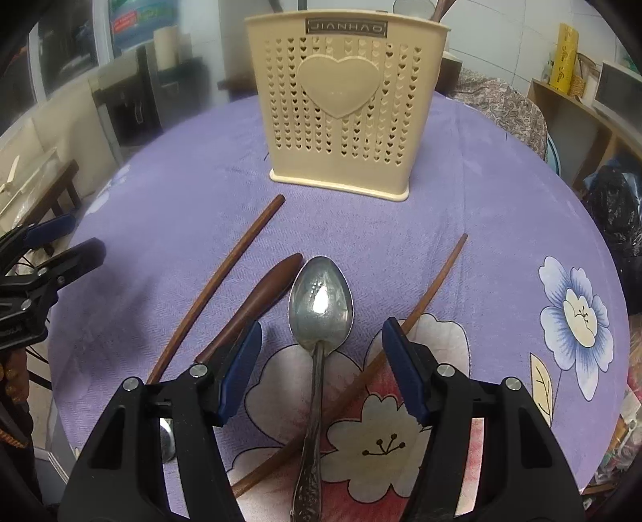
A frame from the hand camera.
Distance of the surface at (480, 217) from camera < 10 centimetres? (Y/N)
N
Distance of the surface at (315, 75) from camera < 30 centimetres? (Y/N)
Y
Distance of the surface at (360, 199) from camera < 10 centimetres? (Y/N)
N
Distance of the surface at (161, 94) from camera < 110 centimetres? (Y/N)
Y
Distance of the surface at (488, 164) from camera < 50 centimetres? (Y/N)
Y
Distance of the surface at (252, 213) from camera < 11 centimetres? (Y/N)
N
How far does the surface at (221, 368) lie from the point of view of this shot? A rough figure will do. Spell it out.
eight centimetres
